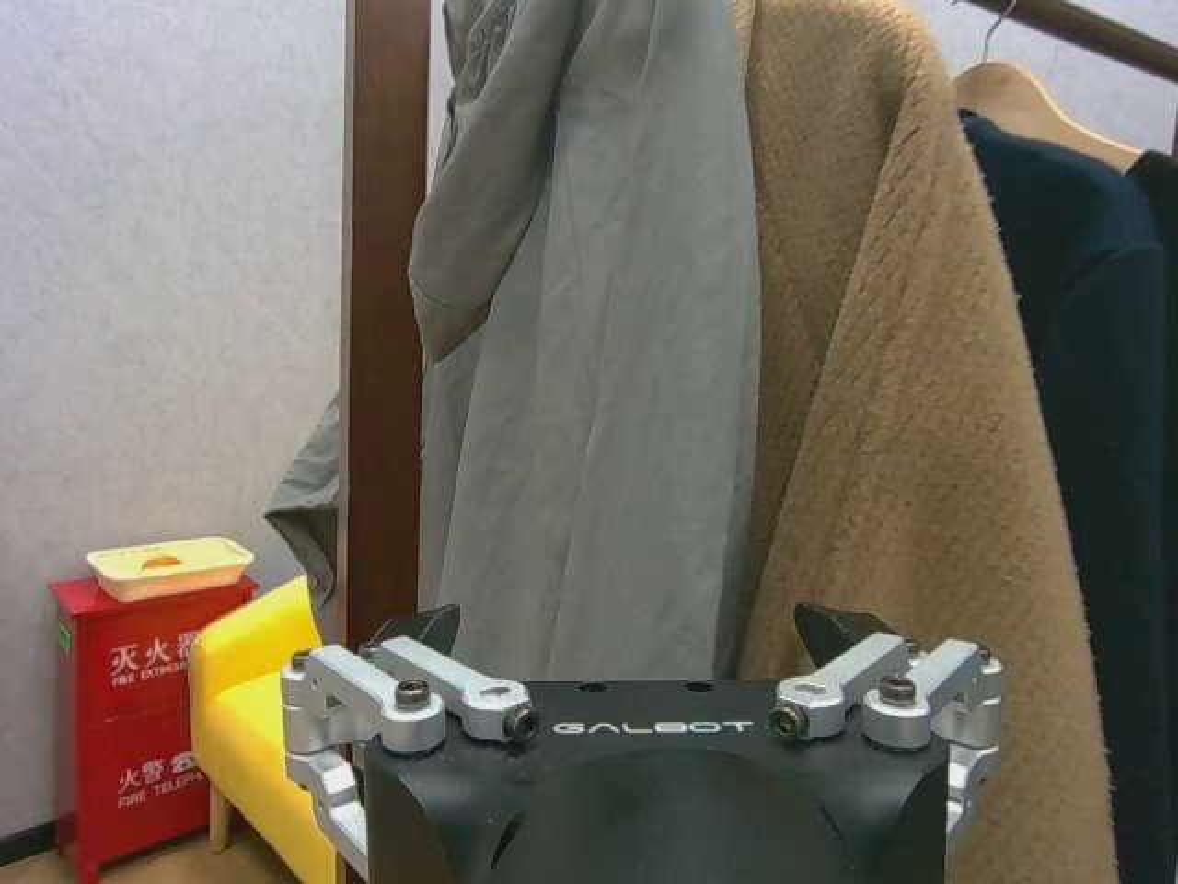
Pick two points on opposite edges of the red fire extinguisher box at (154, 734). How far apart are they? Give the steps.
True size ≈ 54.7 cm
Edges: (153, 598), (156, 843)
Size in pixels = √((156 - 153)² + (843 - 598)²) = 245 px
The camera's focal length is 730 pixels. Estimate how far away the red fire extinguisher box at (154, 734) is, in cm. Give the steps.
Depth = focal length · true size / size in pixels = 730 · 54.7 / 245 = 163.0 cm
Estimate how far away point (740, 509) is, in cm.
22.1
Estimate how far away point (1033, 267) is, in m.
0.311
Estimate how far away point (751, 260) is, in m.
0.198
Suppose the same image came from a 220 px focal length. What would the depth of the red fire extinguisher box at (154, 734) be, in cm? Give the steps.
Depth = focal length · true size / size in pixels = 220 · 54.7 / 245 = 49.1 cm
